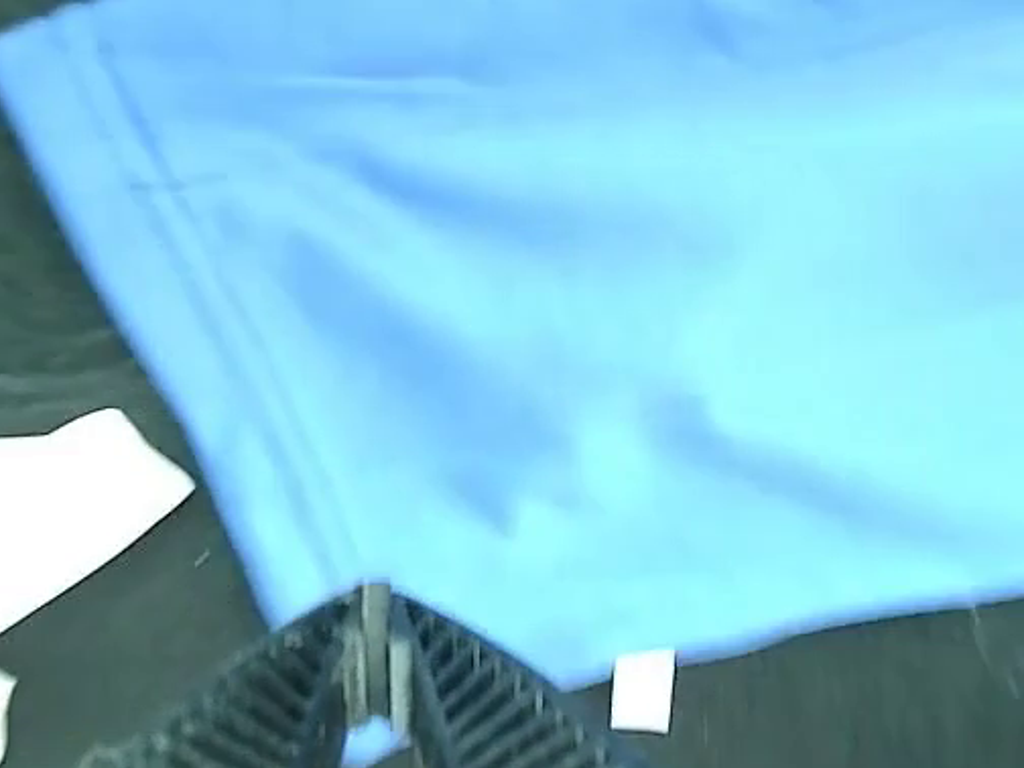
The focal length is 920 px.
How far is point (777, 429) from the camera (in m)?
0.207
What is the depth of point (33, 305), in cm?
18.9
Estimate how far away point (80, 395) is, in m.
0.194
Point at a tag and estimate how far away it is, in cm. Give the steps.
Position in the image: (645, 693)
Endpoints: (611, 688), (674, 693)
Span in the image = sqrt((674 - 611)^2 + (693 - 688)^2) = 63 px
Actual span: about 1.4 cm
Distance = focal length * actual span / span in the image = 920 * 1.4 / 63 = 20.4 cm
